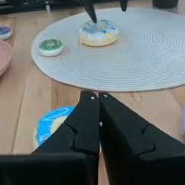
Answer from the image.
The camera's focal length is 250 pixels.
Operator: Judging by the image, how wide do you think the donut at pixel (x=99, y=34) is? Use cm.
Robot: 7.9 centimetres
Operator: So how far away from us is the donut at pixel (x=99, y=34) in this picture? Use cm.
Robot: 50.1 centimetres
